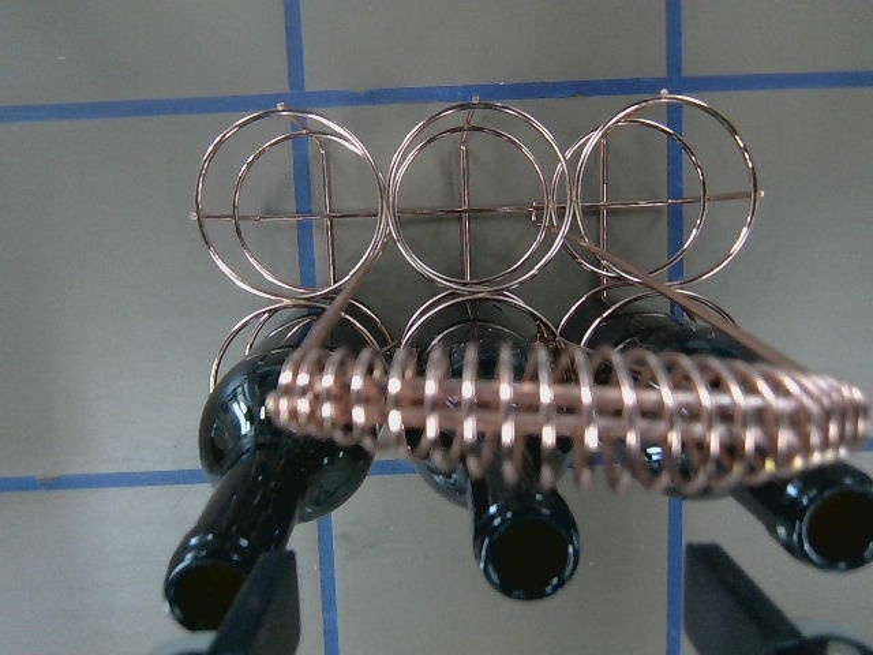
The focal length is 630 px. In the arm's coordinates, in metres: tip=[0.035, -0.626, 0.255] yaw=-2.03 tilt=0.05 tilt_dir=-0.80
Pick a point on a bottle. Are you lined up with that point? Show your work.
Bottle: at (277, 478)
Going straight down, the gripper lands at: (484, 548)
Error right in the image: about -0.060 m
Error up in the image: about 0.011 m
Image right, in the arm's axes = (cos(yaw), sin(yaw)) = (cos(-2.03), sin(-2.03)) = (-0.443, -0.896)
Image up, in the arm's axes = (-sin(yaw), cos(yaw)) = (0.896, -0.443)
Move = error right * image right + error up * image up = -0.060 * (-0.443, -0.896) + 0.011 * (0.896, -0.443) = (0.036, 0.049) m
Target = tip + move = (0.035, -0.626) + (0.036, 0.049) = (0.071, -0.577) m
Length of the move = sqrt(0.036^2 + 0.049^2) = 0.061 m
Lined up (within 0.02 m)? 0.061 >= 0.02, so no
